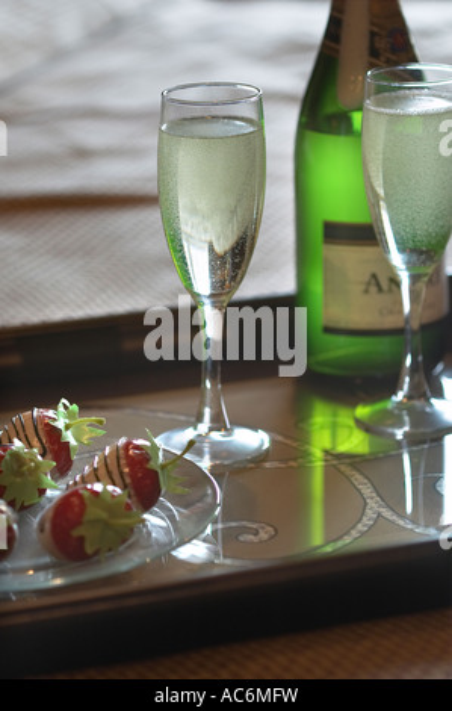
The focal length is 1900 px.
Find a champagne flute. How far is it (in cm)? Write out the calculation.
Pixel: (213, 236)
Edge pixels: (210, 82), (216, 469)
Size in pixels = sqrt((216 - 210)^2 + (469 - 82)^2) = 387 px
Physical size: about 20.7 cm
Depth = focal length * physical size / size in pixels = 1900 * 20.7 / 387 = 101.6 cm
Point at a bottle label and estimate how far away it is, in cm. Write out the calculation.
Pixel: (368, 285)
Edge pixels: (324, 253), (431, 322)
Size in pixels = sqrt((431 - 324)^2 + (322 - 253)^2) = 127 px
Physical size: about 7.7 cm
Depth = focal length * physical size / size in pixels = 1900 * 7.7 / 127 = 115.2 cm
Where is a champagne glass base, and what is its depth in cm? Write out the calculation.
Pixel: (218, 447)
Edge pixels: (159, 443), (268, 450)
Size in pixels = sqrt((268 - 159)^2 + (450 - 443)^2) = 109 px
Physical size: about 6.1 cm
Depth = focal length * physical size / size in pixels = 1900 * 6.1 / 109 = 106.3 cm
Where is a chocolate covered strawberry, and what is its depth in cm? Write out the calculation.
Pixel: (135, 471)
Edge pixels: (85, 468), (179, 477)
Size in pixels = sqrt((179 - 85)^2 + (477 - 468)^2) = 94 px
Physical size: about 4.5 cm
Depth = focal length * physical size / size in pixels = 1900 * 4.5 / 94 = 91.0 cm
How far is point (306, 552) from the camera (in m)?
0.92
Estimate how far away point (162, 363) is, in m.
1.18
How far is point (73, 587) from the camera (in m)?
0.88
